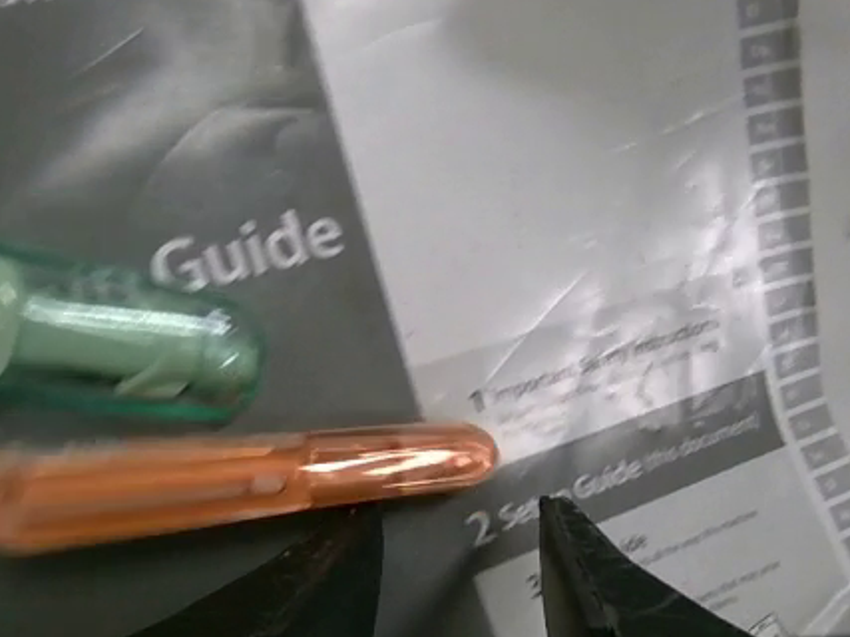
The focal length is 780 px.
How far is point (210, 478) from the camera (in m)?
0.118
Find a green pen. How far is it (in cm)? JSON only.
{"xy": [38, 325], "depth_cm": 12.5}
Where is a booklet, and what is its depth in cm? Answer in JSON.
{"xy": [598, 198], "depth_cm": 18.2}
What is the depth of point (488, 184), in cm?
17.1
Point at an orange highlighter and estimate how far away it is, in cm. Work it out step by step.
Pixel: (217, 480)
Edges: (227, 436), (233, 522)
Size in the image = √((233 − 227)² + (522 − 436)²) = 86 px
Real size ≈ 1.4 cm
Depth = focal length × real size ÷ size in the image = 780 × 1.4 ÷ 86 = 12.7 cm
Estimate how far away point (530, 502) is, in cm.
17.4
